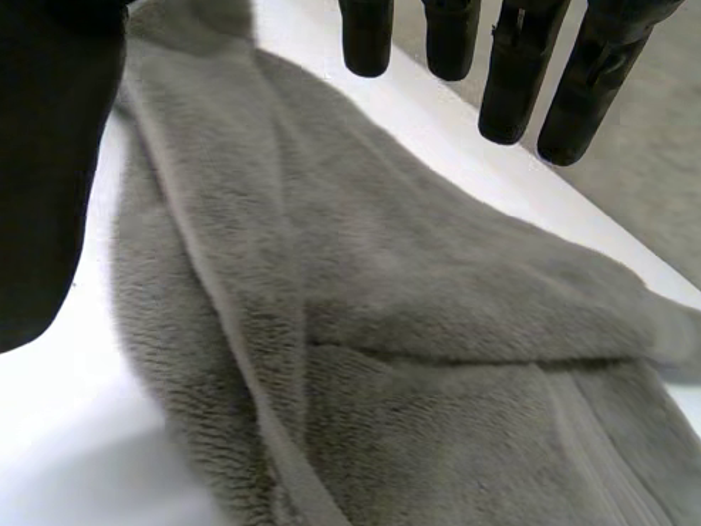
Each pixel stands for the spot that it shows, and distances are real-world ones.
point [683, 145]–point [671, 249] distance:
110 millimeters
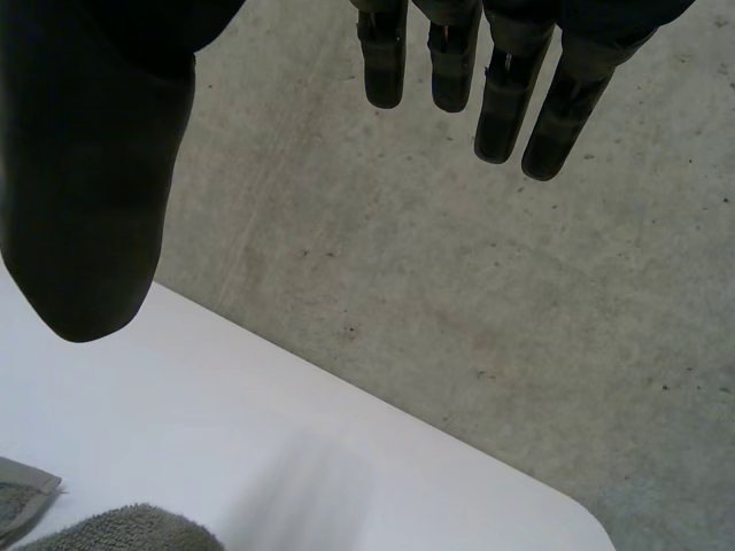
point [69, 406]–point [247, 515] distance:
204 millimeters
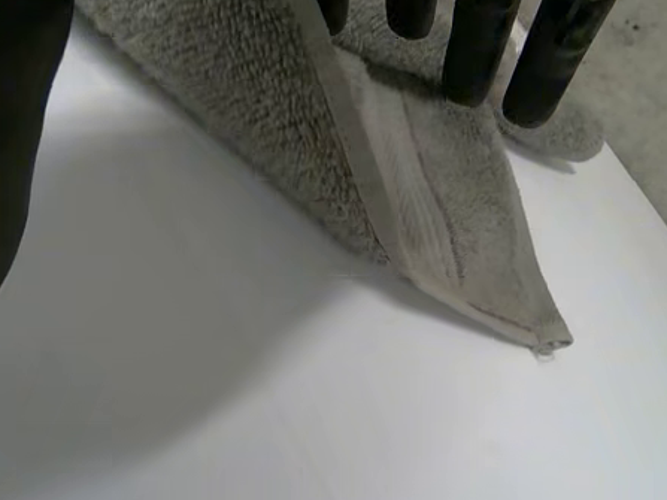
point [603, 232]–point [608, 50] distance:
221 millimeters
